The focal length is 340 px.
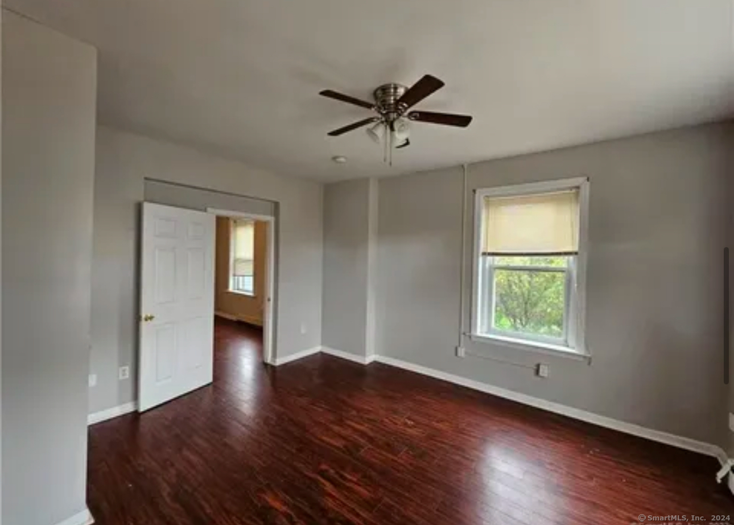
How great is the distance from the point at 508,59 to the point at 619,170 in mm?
1792

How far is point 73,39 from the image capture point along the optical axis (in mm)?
1688

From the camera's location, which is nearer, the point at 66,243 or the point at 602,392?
the point at 66,243

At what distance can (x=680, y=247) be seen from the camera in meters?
2.64

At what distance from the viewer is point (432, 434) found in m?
2.79

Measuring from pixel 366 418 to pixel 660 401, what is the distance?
94.2 inches

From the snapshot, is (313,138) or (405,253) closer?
(313,138)

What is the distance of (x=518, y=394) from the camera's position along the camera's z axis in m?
3.44

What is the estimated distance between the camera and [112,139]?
2.85 metres

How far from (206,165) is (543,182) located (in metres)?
3.39

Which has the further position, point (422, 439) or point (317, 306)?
point (317, 306)

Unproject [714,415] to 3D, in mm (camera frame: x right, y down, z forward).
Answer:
(2568, 1134, 2518)

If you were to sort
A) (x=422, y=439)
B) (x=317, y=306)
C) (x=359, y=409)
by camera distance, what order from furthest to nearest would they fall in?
(x=317, y=306), (x=359, y=409), (x=422, y=439)

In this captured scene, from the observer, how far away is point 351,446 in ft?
8.50

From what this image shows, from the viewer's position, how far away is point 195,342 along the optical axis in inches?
139

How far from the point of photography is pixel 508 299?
3588mm

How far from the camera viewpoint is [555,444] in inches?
105

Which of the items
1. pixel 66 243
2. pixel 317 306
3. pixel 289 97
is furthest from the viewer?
pixel 317 306

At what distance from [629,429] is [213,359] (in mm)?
4523

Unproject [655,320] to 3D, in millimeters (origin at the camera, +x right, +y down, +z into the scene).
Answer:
(2319, 469, 2740)

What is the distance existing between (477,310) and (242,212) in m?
2.88

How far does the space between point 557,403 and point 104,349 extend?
159 inches

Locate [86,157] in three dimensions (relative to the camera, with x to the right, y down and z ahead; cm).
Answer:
(-142, -53, 172)
